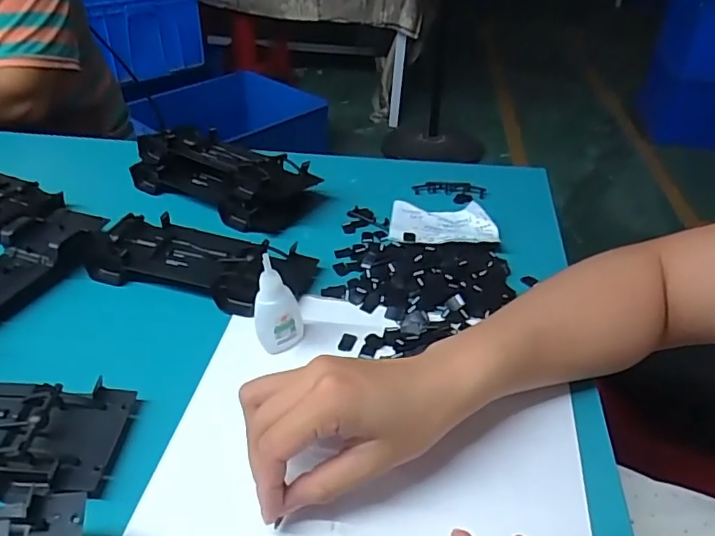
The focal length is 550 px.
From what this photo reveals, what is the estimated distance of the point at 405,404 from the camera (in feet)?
0.933

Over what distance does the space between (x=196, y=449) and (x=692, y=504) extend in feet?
1.229

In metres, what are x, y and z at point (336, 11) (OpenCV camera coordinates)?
(-0.094, -1.147, 2.449)

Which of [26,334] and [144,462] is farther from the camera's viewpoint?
[26,334]

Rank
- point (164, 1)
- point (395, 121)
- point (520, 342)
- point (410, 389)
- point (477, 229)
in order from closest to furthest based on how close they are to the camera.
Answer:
1. point (410, 389)
2. point (520, 342)
3. point (477, 229)
4. point (164, 1)
5. point (395, 121)

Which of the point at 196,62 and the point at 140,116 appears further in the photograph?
the point at 196,62

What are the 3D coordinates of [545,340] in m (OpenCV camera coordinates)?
(0.115, 0.045, 0.336)

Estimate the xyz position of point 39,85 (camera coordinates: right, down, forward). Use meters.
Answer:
(-0.428, -0.246, 0.734)

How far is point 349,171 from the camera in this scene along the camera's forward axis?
24.38 inches

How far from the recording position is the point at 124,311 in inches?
18.10

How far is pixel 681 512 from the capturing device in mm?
409

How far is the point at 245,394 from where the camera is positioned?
30.8 cm

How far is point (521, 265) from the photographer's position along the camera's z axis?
0.493 meters

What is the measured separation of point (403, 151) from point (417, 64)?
1.436ft

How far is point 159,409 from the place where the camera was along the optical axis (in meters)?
0.379

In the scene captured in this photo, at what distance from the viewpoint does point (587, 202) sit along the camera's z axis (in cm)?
209.4

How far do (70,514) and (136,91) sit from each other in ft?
6.633

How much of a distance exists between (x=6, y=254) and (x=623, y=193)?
2.167m

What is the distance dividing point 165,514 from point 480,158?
2534 mm

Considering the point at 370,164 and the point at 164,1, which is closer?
the point at 370,164

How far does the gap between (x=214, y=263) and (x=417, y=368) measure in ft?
0.758

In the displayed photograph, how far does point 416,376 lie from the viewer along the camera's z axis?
29.4 cm

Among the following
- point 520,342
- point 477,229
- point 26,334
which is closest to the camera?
point 520,342
